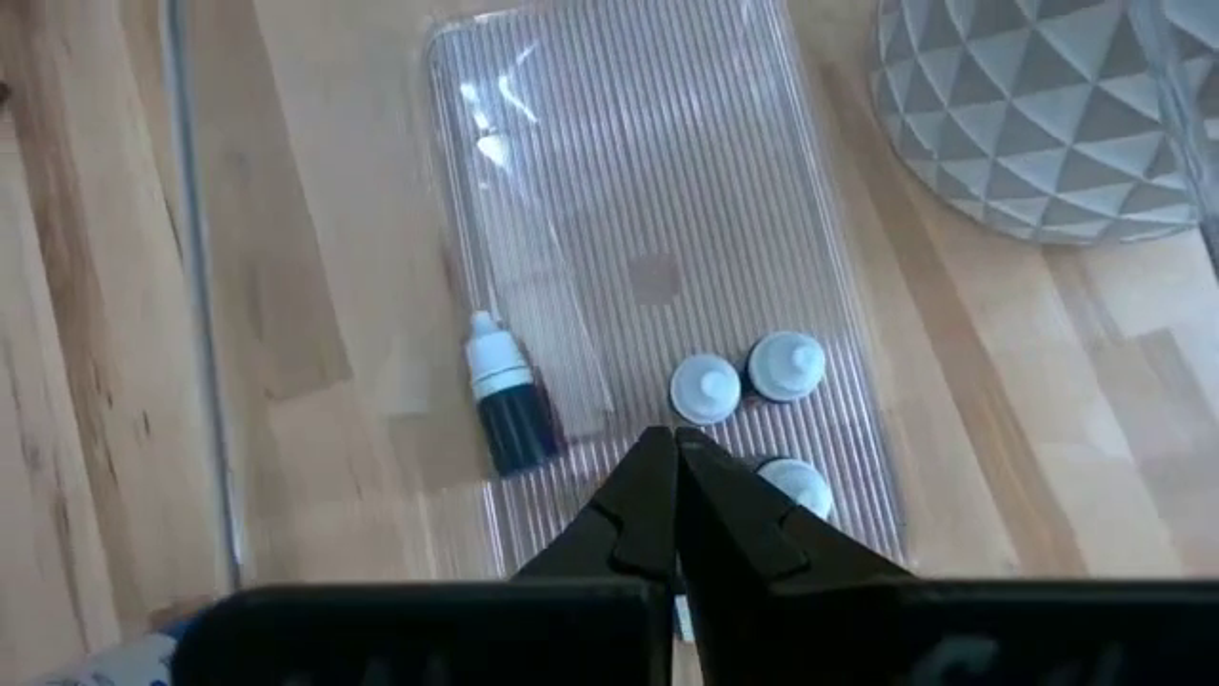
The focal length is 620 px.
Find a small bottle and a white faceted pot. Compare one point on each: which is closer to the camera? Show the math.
Small bottle: pixel (515, 416), depth ≈ 17.3 cm
White faceted pot: pixel (1014, 86), depth ≈ 14.1 cm
Comparison: 14.1 < 17.3
Closer: white faceted pot
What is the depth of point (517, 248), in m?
0.20
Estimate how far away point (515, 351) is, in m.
0.18
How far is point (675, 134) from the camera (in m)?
0.20
